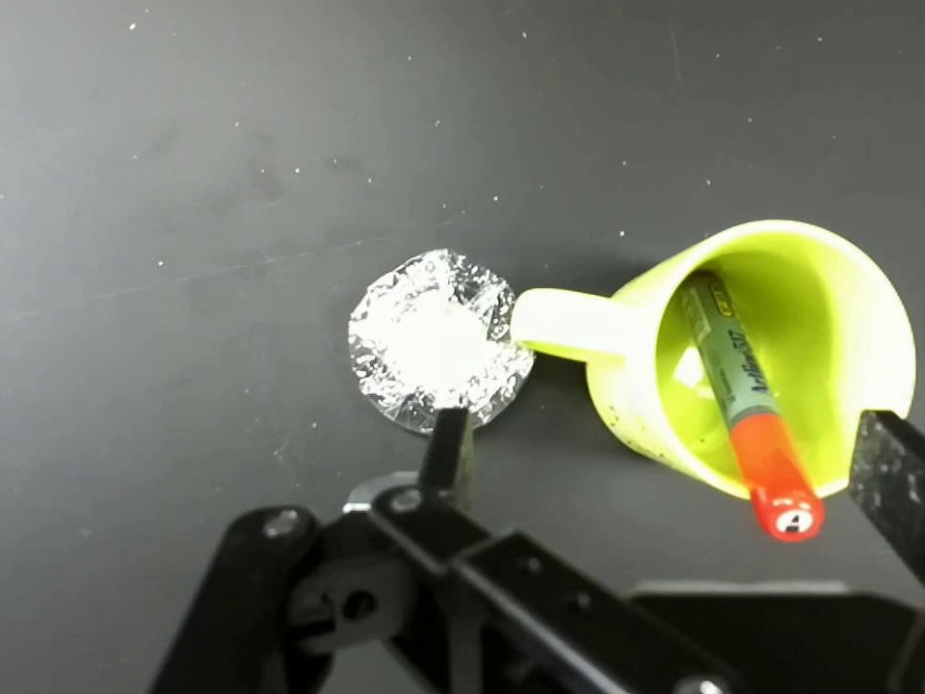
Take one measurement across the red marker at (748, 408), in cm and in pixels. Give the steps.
True span ≈ 1.6 cm
Edge pixels: (726, 419), (774, 397)
Apparent span = √((774 − 726)² + (419 − 397)²) = 53 px
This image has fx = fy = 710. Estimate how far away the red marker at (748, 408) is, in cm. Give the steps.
Distance from the camera = focal length × true span / apparent span = 710 × 1.6 / 53 = 21.4 cm
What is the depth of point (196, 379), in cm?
28.3
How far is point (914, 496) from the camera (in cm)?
13.4
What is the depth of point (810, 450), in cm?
23.1
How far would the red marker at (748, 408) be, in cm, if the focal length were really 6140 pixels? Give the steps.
Distance from the camera = focal length × true span / apparent span = 6140 × 1.6 / 53 = 185.4 cm
